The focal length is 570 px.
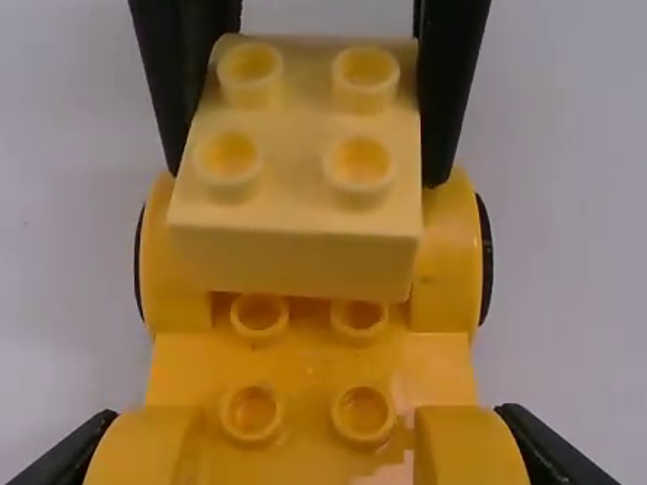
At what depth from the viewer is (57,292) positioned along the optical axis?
0.12m

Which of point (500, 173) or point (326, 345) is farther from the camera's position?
point (500, 173)

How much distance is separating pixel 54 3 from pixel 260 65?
0.451ft

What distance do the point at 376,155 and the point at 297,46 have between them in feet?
0.08

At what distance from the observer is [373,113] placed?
81 mm

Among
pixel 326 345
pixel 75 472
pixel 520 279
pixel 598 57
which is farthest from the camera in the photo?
pixel 598 57

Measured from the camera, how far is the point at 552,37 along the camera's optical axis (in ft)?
0.56

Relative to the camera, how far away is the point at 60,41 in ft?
0.56

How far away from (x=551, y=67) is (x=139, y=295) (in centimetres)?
13.0

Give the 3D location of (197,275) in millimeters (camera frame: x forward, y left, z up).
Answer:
(84, 19, -5)

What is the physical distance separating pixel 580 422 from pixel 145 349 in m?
0.09

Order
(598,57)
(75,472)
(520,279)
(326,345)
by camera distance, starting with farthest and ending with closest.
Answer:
(598,57) → (520,279) → (326,345) → (75,472)

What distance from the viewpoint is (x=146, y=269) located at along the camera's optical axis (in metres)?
0.09

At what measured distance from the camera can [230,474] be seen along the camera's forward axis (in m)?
0.08

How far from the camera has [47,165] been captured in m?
0.14

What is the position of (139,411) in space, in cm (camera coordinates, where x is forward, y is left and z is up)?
(8.7, 2.8, -2.6)

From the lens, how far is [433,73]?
0.08 metres

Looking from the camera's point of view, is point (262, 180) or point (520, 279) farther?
point (520, 279)

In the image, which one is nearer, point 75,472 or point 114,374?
point 75,472

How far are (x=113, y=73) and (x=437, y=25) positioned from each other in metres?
0.12

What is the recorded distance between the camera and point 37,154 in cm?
14.6

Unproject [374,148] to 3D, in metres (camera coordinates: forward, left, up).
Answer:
(0.077, -0.007, 0.013)
